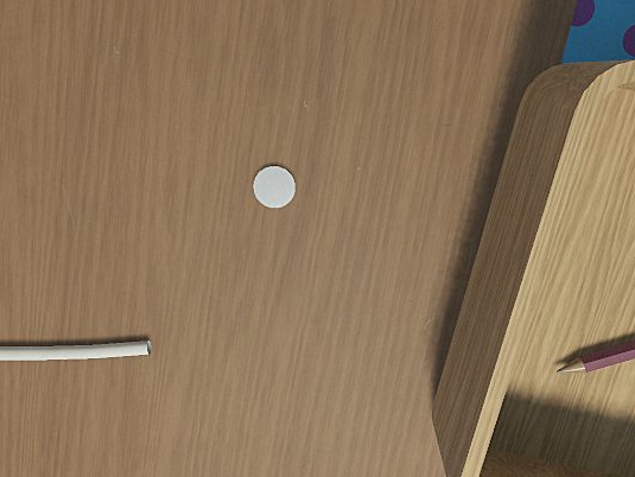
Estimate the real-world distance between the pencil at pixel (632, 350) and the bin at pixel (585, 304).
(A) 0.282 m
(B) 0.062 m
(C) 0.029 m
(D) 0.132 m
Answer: C
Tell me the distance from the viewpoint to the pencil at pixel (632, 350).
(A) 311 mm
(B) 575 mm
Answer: A
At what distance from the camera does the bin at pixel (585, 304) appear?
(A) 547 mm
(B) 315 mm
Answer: B
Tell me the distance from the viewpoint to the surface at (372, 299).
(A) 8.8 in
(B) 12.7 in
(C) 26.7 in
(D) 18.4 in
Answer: B
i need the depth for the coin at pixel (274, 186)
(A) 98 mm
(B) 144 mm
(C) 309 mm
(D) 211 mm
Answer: C
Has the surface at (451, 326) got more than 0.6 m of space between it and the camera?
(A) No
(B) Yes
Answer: A
